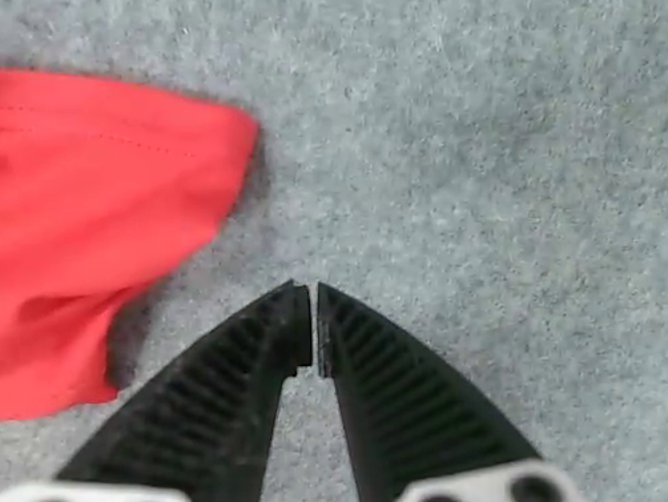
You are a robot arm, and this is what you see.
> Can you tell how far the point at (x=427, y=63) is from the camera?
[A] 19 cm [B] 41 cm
A
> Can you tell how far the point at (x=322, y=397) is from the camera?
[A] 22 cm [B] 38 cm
A
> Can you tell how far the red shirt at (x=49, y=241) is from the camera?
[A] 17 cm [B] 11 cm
A
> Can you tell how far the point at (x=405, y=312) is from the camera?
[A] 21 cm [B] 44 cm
A
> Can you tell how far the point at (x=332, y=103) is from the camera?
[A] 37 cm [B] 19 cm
B
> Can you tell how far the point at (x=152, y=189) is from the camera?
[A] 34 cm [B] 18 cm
B
